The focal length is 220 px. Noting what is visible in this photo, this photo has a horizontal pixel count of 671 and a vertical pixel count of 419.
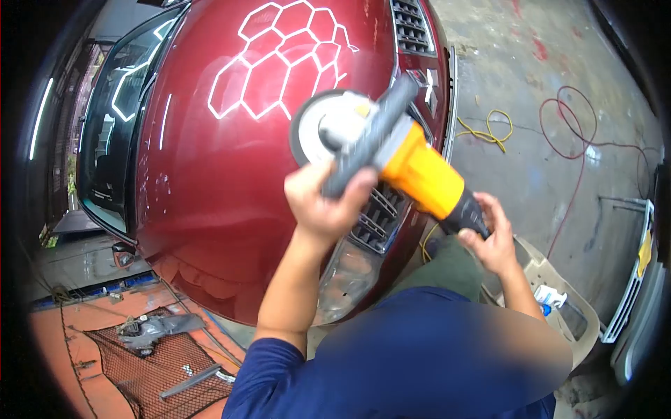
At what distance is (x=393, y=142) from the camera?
0.817 feet

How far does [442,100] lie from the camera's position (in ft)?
1.61

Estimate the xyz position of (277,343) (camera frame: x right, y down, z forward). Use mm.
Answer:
(-107, 212, 292)

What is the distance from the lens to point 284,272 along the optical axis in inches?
12.13

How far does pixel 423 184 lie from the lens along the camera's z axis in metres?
0.27

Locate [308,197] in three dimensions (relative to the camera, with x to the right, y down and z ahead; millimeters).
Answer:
(-36, -16, 222)

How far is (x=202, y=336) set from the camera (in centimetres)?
123.1

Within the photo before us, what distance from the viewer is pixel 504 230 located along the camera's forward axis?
283 millimetres

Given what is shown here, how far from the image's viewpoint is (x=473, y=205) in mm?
293

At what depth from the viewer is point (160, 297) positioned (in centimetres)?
144.8

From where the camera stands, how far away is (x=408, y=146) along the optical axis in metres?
0.25

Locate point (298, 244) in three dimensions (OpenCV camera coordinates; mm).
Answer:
(-60, 42, 287)
